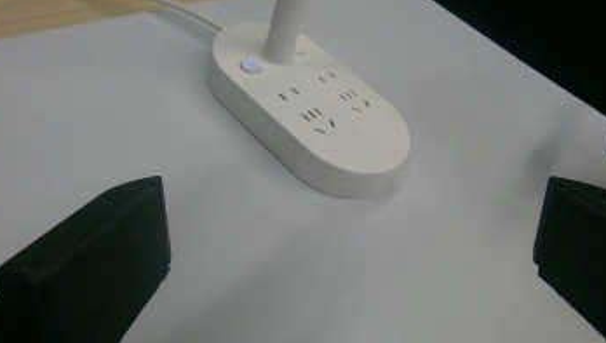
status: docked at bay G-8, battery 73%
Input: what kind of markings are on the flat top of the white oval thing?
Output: small dark socket slots
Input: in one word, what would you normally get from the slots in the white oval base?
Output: electricity
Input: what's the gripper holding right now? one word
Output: nothing
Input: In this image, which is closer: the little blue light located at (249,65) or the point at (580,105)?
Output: the little blue light located at (249,65)
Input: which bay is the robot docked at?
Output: it's docked at bay G-8.
